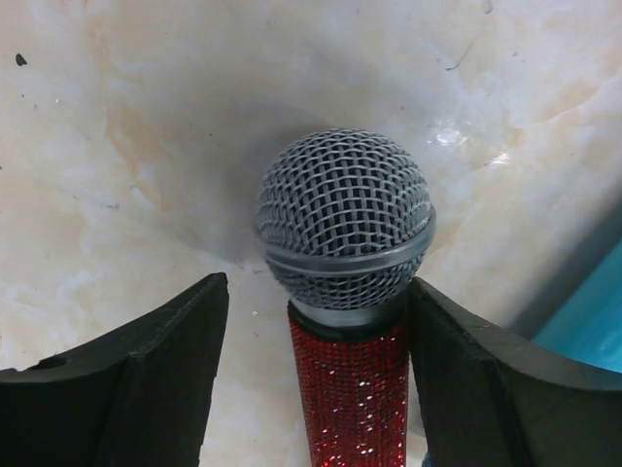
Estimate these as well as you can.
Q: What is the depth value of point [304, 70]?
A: Point [304, 70] sits about 129 millimeters away.
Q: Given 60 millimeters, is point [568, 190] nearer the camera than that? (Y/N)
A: N.
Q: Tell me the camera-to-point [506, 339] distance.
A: The camera is 90 millimeters from point [506, 339].
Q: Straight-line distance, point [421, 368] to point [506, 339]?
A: roughly 39 millimeters
